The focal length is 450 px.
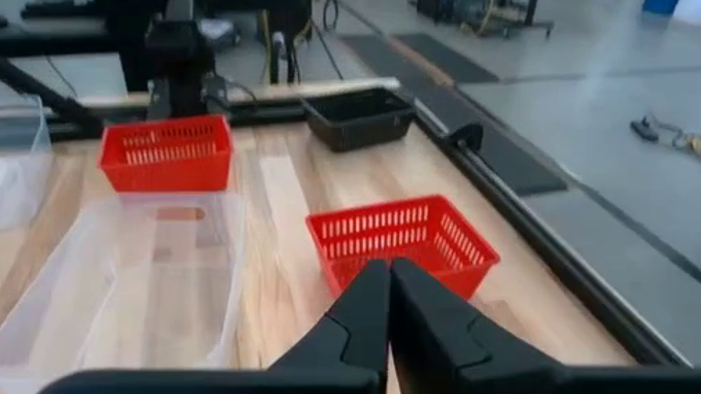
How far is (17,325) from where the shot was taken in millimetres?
377

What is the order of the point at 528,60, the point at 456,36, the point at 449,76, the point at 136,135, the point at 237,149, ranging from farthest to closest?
1. the point at 456,36
2. the point at 528,60
3. the point at 449,76
4. the point at 237,149
5. the point at 136,135

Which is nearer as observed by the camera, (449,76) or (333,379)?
(333,379)

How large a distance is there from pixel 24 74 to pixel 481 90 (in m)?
3.119

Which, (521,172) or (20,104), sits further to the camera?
(521,172)

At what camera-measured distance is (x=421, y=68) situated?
3.603 metres

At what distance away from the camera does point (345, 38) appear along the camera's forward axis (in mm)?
4124

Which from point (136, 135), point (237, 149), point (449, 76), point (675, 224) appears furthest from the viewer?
point (449, 76)

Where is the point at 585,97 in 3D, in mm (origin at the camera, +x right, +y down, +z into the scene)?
(1734, -731, 3342)

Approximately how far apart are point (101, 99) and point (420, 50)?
3624 mm

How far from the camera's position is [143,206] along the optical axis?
0.528 m

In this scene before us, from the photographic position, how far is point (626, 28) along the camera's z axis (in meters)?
4.821

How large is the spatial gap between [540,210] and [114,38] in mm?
1818

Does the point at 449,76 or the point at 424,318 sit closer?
the point at 424,318

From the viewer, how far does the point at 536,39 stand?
4565 mm

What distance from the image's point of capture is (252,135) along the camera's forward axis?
0.699 metres

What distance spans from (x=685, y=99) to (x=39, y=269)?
4.148m

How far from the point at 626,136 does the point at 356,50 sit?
2157 mm

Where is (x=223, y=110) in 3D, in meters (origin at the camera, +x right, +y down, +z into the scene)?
(-0.200, -0.136, 0.704)

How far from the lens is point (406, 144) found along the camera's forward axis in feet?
2.286

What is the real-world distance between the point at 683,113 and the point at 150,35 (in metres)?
3.656

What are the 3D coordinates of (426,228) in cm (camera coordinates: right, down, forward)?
(8.2, 3.4, 48.9)

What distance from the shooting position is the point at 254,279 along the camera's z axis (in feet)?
1.455
